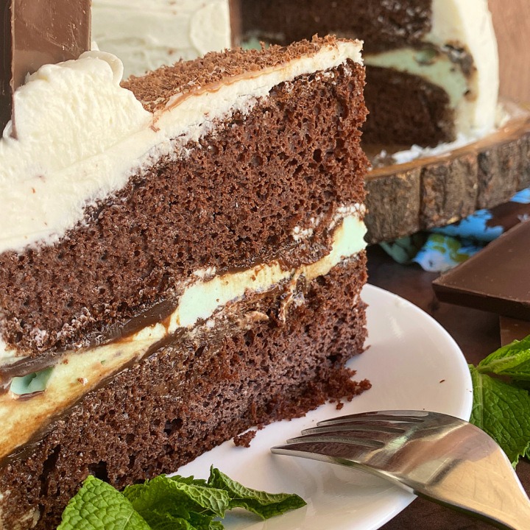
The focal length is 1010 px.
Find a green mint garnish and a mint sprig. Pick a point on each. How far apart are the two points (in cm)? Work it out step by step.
Green mint garnish: at (177, 497), depth ≈ 27.3 cm
Mint sprig: at (254, 497), depth ≈ 27.7 cm
Difference across the image ≈ 2.1 cm
Depth difference = 27.7 − 27.3 = 0.4 cm
Distance = √(difference across the image² + depth difference²) = √(2.1² + 0.4²) = 2.1 cm
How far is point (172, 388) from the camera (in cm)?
30.6
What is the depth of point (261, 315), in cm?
31.8
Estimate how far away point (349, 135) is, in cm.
32.2
